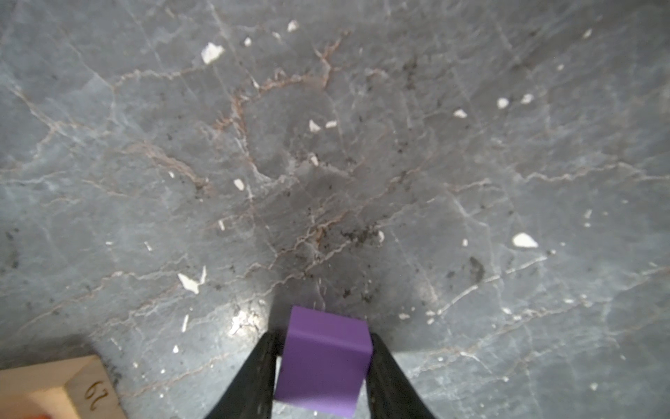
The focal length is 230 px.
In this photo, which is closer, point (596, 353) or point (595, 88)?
point (595, 88)

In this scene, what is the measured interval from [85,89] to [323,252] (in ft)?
0.306

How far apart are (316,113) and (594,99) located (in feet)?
0.291

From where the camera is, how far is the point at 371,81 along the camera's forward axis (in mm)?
74

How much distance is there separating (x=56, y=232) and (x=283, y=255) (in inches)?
3.33

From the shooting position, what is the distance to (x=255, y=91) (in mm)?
75

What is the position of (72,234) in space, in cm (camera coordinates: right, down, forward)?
(-9.2, 0.9, 8.7)

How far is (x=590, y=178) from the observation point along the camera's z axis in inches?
3.15

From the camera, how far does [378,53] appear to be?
0.072 metres

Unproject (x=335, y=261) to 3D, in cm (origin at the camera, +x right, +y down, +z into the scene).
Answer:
(0.5, 1.8, 8.8)

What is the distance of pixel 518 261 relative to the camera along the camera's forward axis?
0.087 meters

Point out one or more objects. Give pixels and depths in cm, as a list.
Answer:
- purple block (323,359): 7.9 cm

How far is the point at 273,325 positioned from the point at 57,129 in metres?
0.099

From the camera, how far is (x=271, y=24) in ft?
0.232

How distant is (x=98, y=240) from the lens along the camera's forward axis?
87 millimetres

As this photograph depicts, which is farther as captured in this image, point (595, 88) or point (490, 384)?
point (490, 384)

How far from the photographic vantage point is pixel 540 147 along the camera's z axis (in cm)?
7.8

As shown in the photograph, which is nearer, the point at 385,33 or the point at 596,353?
the point at 385,33
